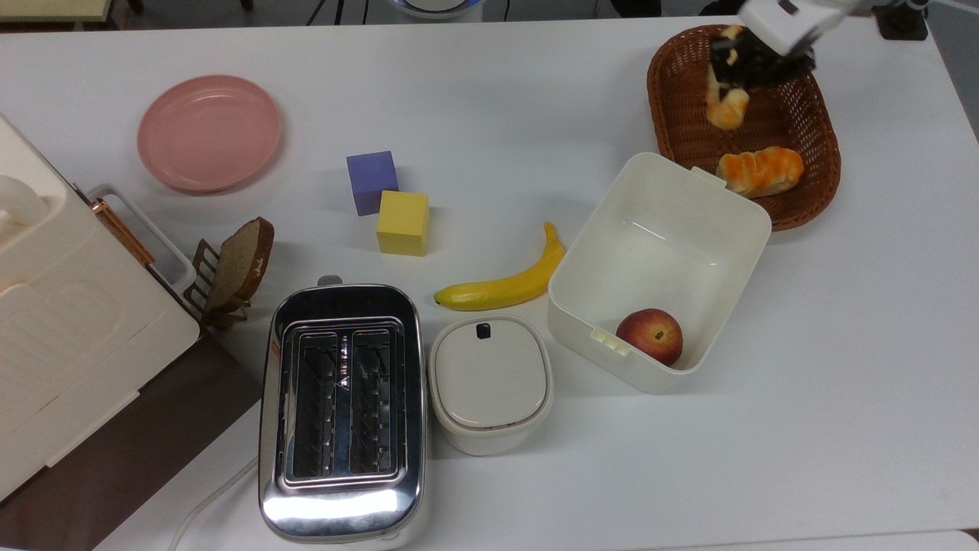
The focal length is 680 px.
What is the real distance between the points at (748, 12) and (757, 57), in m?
0.12
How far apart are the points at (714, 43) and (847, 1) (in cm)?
15.7
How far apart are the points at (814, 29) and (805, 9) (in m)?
0.03
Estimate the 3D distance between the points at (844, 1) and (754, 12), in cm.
8.4
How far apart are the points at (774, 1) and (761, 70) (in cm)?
16.1
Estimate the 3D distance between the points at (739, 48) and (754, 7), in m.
0.11
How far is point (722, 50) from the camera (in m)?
0.79
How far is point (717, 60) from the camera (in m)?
0.80
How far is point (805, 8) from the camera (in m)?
0.66
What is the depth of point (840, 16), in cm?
68.5
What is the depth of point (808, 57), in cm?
79.8
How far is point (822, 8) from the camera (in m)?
0.66
